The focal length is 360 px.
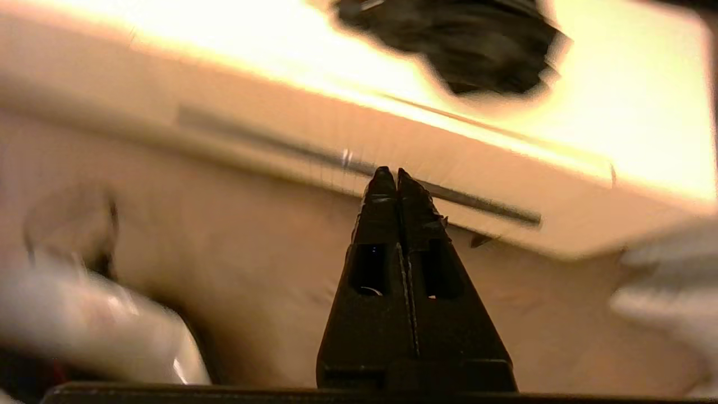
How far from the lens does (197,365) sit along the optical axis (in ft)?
1.648

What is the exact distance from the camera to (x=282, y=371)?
2.278ft

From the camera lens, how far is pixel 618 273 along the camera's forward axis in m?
0.812

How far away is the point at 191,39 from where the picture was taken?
1.328ft

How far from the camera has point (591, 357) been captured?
2.466 feet

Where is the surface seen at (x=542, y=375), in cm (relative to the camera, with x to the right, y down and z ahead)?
(37.3, 35.2, 73.4)

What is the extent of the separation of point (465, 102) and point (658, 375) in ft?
2.518

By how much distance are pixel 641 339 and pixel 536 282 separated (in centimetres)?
24.6

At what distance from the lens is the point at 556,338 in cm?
76.0

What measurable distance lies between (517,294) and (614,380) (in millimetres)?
253

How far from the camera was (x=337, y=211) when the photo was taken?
80.6 cm

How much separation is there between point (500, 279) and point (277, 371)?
50.3 cm

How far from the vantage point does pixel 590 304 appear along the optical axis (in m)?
0.786

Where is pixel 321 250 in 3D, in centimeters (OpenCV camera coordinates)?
(-8.5, 10.1, 77.4)

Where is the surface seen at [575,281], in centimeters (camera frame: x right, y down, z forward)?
(48.1, 17.6, 80.1)

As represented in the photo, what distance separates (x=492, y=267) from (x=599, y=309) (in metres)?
0.248

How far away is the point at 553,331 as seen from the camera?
2.506 feet
